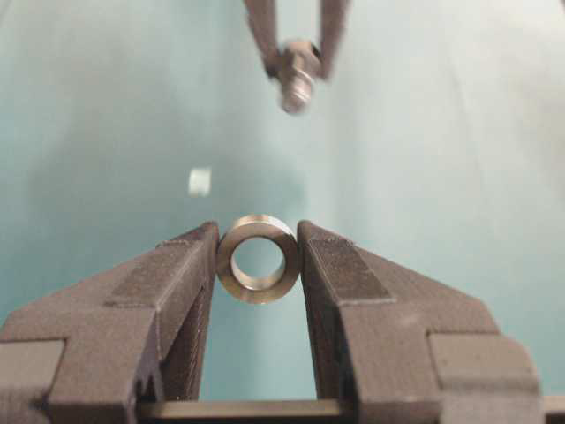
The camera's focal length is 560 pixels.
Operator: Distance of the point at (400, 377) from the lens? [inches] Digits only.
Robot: 2.7
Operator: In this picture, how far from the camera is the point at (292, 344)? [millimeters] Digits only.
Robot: 258
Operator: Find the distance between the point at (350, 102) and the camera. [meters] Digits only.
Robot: 0.364
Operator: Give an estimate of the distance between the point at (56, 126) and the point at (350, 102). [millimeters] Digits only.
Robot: 181
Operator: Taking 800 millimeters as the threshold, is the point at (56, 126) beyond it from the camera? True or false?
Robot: False
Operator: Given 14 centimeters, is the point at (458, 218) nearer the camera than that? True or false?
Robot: False
